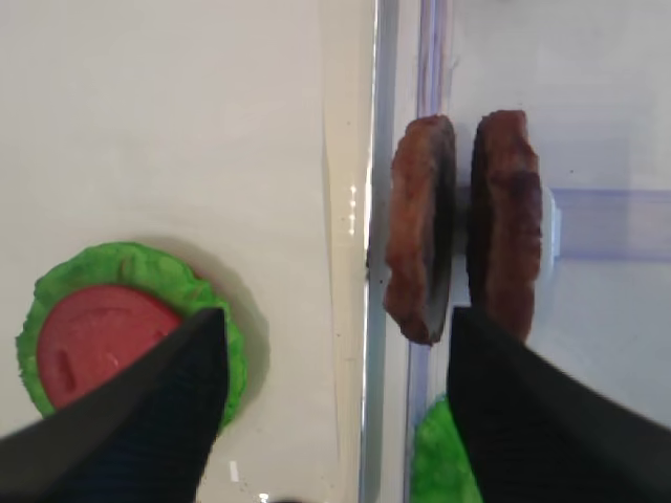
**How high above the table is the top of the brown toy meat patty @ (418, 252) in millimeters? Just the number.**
89

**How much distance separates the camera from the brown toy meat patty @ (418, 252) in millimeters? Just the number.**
168

